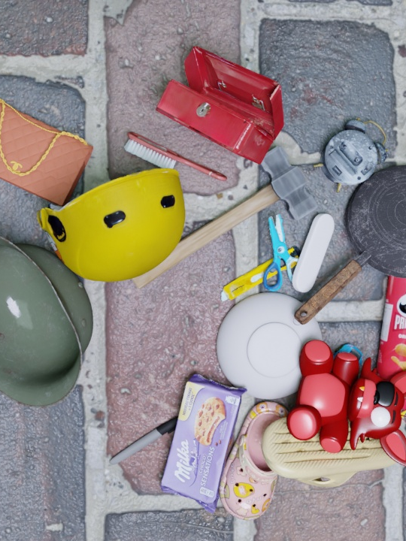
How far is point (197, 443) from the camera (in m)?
1.074
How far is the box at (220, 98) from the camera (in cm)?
104.5
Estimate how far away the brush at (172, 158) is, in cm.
110.4
